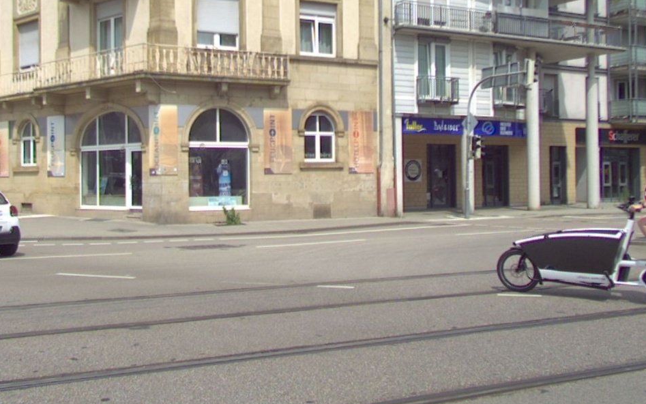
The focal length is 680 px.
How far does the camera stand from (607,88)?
38.9m

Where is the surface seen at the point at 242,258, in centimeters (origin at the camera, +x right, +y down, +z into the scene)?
(-152, 104, 1269)

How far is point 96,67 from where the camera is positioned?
70.6 feet

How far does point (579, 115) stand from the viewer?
37.8 metres

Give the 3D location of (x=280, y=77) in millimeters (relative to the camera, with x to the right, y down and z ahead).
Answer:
(-1437, -4108, 22895)

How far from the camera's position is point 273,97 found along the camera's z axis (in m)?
23.3

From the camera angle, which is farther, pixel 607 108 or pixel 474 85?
pixel 607 108

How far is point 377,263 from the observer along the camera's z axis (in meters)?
11.7

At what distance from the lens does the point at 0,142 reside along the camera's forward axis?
26.5 metres

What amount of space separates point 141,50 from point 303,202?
752 cm

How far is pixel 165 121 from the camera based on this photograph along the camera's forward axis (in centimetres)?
2124

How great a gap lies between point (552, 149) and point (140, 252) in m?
28.0

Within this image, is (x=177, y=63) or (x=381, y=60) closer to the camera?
(x=177, y=63)

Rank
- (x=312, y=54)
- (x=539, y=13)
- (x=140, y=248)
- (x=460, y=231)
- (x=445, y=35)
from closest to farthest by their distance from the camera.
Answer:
1. (x=140, y=248)
2. (x=460, y=231)
3. (x=312, y=54)
4. (x=445, y=35)
5. (x=539, y=13)

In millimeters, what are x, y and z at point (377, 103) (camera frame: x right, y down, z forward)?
(1985, -3574, 25604)

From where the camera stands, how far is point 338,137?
81.2 feet

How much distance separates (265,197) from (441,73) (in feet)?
30.9

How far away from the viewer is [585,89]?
125 feet

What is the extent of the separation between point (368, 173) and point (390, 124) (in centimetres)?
210

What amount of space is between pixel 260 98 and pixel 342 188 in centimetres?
446

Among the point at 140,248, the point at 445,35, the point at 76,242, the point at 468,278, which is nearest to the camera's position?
the point at 468,278

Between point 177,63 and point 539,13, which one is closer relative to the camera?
point 177,63

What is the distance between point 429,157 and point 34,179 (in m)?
17.8
